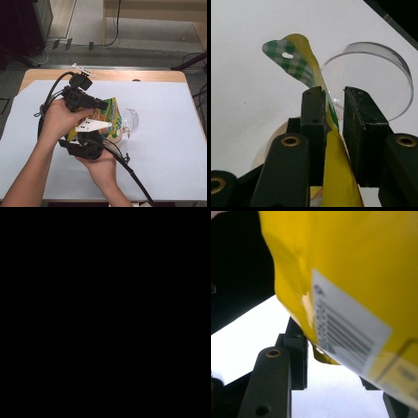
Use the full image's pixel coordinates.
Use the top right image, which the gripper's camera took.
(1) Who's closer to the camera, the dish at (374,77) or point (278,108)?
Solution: The dish at (374,77).
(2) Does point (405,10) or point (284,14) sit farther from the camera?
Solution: Point (405,10).
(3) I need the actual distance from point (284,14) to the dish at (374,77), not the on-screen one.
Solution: 0.252 m.
